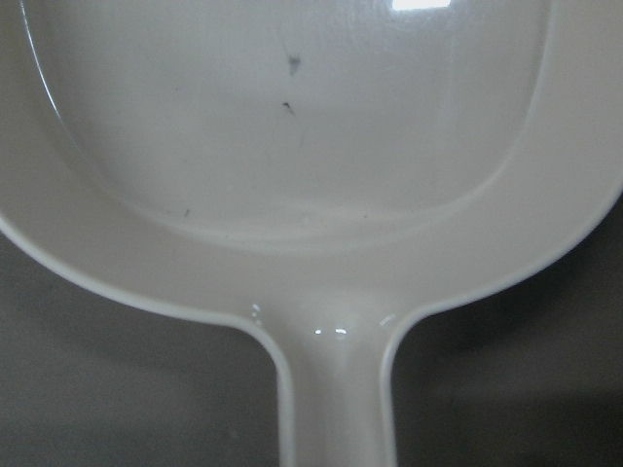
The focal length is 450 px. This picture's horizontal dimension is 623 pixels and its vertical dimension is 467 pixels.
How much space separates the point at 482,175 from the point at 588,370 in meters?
0.099

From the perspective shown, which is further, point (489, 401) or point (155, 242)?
point (489, 401)

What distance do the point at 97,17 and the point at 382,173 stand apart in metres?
0.118

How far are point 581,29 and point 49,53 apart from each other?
0.197 m

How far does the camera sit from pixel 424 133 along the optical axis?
177mm

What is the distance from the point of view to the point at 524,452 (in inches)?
7.62

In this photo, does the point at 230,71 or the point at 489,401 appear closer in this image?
the point at 230,71

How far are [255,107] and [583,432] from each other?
19.6cm

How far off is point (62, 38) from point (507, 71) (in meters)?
0.167

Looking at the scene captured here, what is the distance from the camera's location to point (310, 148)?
0.566ft

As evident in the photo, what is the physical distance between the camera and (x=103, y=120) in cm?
16.5

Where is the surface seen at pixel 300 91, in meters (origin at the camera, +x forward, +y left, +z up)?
(0.170, 0.004, 0.054)

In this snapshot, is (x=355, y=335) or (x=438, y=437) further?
(x=438, y=437)

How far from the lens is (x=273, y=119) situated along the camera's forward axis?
0.560ft

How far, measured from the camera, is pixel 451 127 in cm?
17.8

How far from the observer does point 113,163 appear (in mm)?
167

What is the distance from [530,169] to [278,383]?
127 mm

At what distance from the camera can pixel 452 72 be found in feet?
0.577

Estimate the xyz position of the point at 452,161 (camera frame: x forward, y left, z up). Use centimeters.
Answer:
(17.8, -5.5, 2.9)

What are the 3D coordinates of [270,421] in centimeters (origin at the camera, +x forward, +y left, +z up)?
(18.0, 1.7, -7.4)

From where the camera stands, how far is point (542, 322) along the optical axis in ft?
0.629
